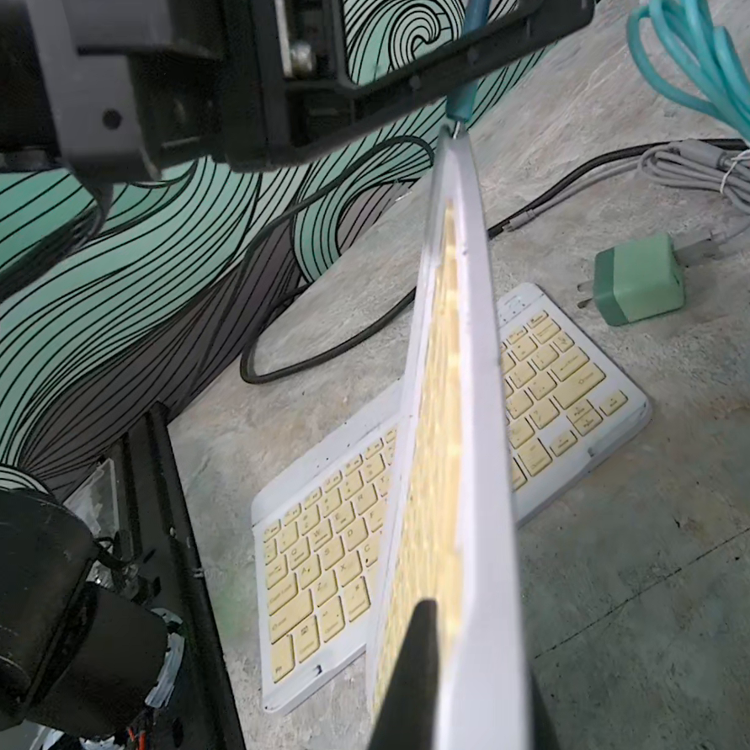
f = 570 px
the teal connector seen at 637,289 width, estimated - 5.0 centimetres.
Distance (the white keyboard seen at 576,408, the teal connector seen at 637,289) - 7.2 centimetres.
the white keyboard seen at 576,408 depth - 31.1 centimetres.
